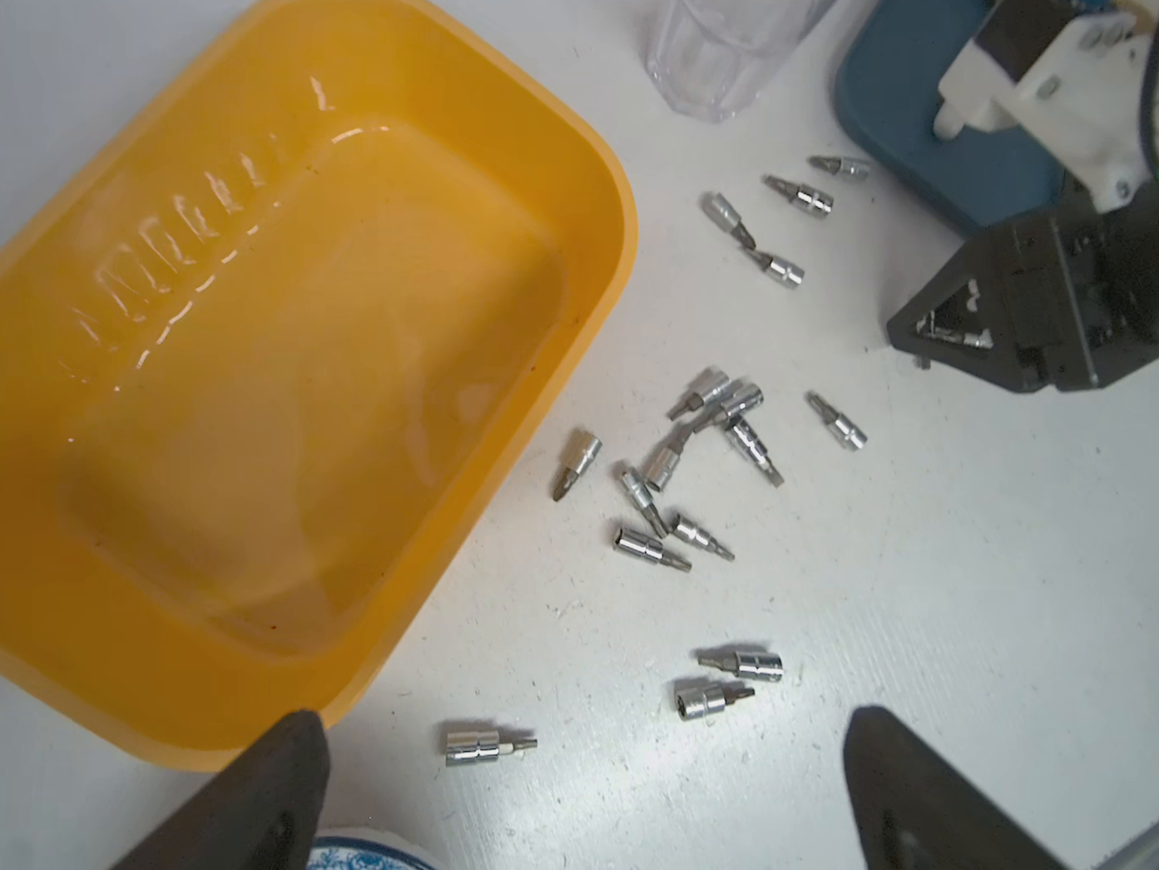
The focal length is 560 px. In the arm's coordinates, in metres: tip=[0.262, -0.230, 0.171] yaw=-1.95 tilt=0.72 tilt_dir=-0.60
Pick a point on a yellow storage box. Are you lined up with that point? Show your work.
Yellow storage box: at (230, 355)
Where the gripper would land if lowered straight down: (467, 597)
Gap right in the image ≈ -0.107 m
Gap up in the image ≈ 0.095 m
Image right, in the arm's axes = (cos(yaw), sin(yaw)) = (cos(-1.95), sin(-1.95)) = (-0.370, -0.929)
Image up, in the arm's axes = (-sin(yaw), cos(yaw)) = (0.929, -0.370)
Move = gap right * image right + gap up * image up = -0.107 * (-0.370, -0.929) + 0.095 * (0.929, -0.370) = (0.128, 0.064) m
Goal = tip + move = (0.262, -0.230) + (0.128, 0.064) = (0.390, -0.166) m
Distance to move = sqrt(0.128^2 + 0.064^2) = 0.143 m
Lined up (within 0.02 m)? 0.143 >= 0.02, so no
